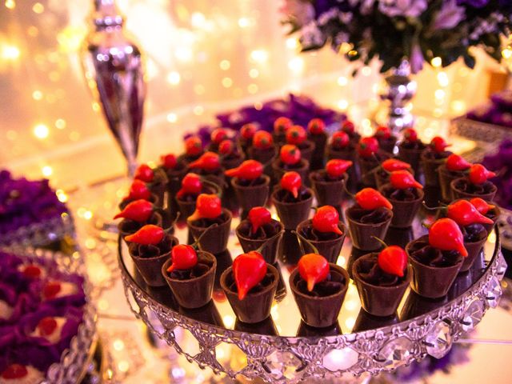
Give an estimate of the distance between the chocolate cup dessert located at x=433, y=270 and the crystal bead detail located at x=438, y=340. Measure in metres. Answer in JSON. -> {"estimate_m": 0.037}
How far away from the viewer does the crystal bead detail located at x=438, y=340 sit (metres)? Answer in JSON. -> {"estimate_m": 0.389}
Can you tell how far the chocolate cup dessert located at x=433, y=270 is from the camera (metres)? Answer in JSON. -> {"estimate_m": 0.386}
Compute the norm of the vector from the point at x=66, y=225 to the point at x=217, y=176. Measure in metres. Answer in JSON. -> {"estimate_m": 0.128}
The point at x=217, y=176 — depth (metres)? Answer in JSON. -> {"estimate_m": 0.524}
